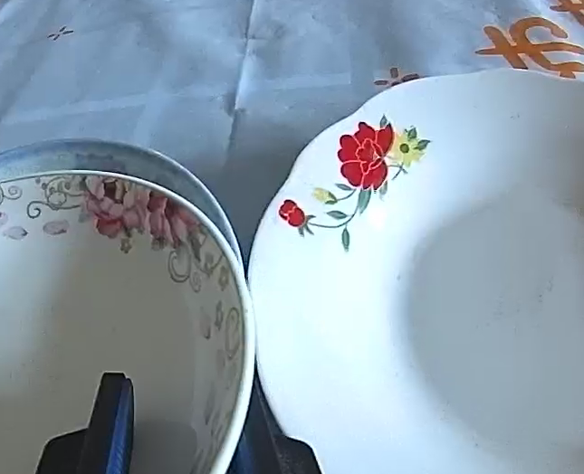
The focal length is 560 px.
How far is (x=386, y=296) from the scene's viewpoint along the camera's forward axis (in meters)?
0.172

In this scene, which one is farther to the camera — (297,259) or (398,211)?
(398,211)

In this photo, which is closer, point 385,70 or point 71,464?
point 71,464

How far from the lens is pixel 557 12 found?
0.926 ft

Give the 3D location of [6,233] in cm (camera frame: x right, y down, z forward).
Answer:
(-9.4, -0.1, 16.8)

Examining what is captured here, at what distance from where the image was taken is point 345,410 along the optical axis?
135 millimetres

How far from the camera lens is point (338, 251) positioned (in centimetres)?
17.0

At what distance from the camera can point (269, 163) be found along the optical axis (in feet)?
0.749

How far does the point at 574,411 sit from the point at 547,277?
0.156ft

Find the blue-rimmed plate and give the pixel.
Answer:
(77, 160)

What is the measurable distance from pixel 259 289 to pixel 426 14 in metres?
0.219

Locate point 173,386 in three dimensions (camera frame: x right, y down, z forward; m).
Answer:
(-0.028, 0.037, 0.130)

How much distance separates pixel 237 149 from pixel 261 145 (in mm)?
10

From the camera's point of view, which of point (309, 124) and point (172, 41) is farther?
point (172, 41)

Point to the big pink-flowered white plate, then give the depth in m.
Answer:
[2, 342], 0.156 m

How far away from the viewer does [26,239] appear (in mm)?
167

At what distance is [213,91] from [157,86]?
3.5 cm

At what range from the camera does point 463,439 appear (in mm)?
143

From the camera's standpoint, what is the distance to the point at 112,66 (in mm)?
306
